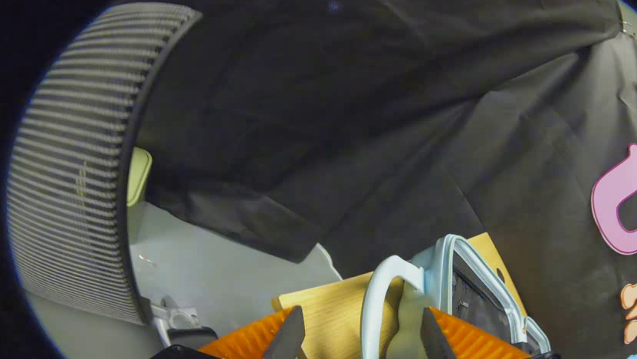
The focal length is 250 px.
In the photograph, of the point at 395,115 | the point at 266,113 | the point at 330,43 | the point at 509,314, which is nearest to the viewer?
the point at 509,314

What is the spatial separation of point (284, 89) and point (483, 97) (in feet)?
1.91

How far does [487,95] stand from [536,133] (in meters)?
0.20

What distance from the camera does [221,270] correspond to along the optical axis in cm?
68.4

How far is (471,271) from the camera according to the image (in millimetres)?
213

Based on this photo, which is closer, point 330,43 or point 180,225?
point 330,43

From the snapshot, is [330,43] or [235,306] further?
[235,306]

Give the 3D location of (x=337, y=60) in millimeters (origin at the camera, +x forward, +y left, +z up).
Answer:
(388, -22, 241)

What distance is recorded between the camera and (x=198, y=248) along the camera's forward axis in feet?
2.24

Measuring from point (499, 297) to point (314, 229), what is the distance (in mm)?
719

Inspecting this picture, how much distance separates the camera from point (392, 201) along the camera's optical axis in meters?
0.83

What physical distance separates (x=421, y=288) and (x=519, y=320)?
0.713 feet

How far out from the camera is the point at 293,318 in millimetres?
114

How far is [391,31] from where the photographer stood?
33.6 cm

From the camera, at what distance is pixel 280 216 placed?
0.81 metres

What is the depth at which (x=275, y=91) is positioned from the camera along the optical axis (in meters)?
0.43

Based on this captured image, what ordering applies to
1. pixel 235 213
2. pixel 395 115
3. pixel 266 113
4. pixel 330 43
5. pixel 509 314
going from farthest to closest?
pixel 235 213 > pixel 395 115 > pixel 266 113 > pixel 330 43 > pixel 509 314

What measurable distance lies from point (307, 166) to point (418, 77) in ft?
1.33

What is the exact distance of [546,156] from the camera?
1.564 feet

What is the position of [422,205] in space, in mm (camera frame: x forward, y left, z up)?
(762, -347, -93)

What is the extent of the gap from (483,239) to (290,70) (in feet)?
2.19

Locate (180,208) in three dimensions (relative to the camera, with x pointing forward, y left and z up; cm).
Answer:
(67.0, 43.2, -8.1)

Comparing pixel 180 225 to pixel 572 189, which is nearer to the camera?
pixel 572 189
